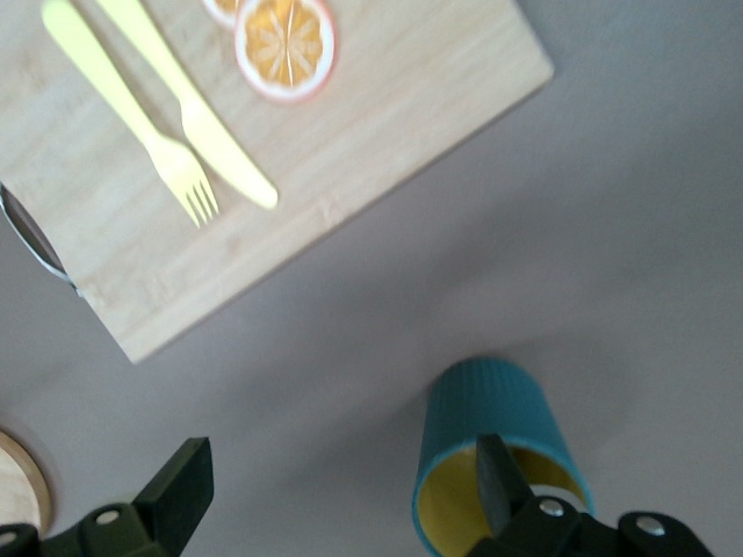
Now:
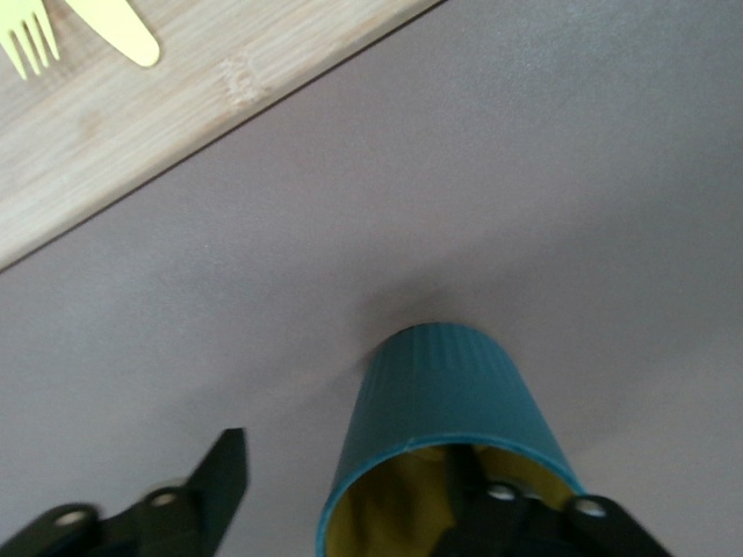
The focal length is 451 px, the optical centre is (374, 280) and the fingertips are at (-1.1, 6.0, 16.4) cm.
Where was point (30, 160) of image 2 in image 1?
[195, 269]
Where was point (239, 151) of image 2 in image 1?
[331, 250]
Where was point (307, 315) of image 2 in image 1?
[384, 359]
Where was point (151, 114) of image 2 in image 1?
[272, 234]
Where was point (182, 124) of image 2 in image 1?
[293, 239]
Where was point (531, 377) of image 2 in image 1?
[553, 393]
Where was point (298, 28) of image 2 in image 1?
[368, 172]
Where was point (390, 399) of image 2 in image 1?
[451, 416]
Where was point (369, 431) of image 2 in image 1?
[440, 436]
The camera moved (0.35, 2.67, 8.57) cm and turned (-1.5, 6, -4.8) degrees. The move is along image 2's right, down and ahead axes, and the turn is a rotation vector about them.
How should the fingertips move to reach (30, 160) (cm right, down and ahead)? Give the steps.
Same point in image 1: (195, 269)
Lens distortion: small
With the camera's turn undone = (195, 269) rotated by (1.5, -6, 4.8) degrees = (140, 239)
Shift in x = 140 - 30 = 110 px
Pixels from centre = 140 - 374 = -234 px
Depth = (focal length × move right - pixels from centre × move ahead) / shift = (451 × 0.35 - (-234) × 8.57) / 110 = (157.85 - (-2005.38)) / 110 = 2163.23 / 110 = 19.7 cm
Right of the camera ≈ -15.2 cm
Down from the camera ≈ -5.3 cm
From the fingertips = (right, down, depth) - fingertips = (-15.2, -5.3, 19.7) - (-1.1, 6.0, 16.4) = (-14.1, -11.3, 3.3) cm
Between the fingers? no
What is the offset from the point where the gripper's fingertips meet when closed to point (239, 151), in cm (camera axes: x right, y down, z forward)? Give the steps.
Same point in image 1: (331, 250)
Lens distortion: small
With the camera's turn undone = (331, 250) rotated by (1.5, -6, 4.8) degrees = (286, 232)
Shift in y = 232 - 151 = 81 px
Pixels from centre = 232 - 280 = -48 px
Depth = (focal length × move down - pixels from centre × move ahead) / shift = (451 × 2.67 - (-48) × 8.57) / 81 = (1204.17 - (-411.36)) / 81 = 1615.53 / 81 = 19.9 cm
Right of the camera = (x - centre x) × depth / focal length = (239 - 374) × 19.9 / 451 = -6.0 cm
Down from the camera = (y - centre y) × depth / focal length = (151 - 280) × 19.9 / 451 = -5.7 cm
From the fingertips = (right, down, depth) - fingertips = (-6.0, -5.7, 19.9) - (-1.1, 6.0, 16.4) = (-4.9, -11.7, 3.5) cm
Between the fingers? no
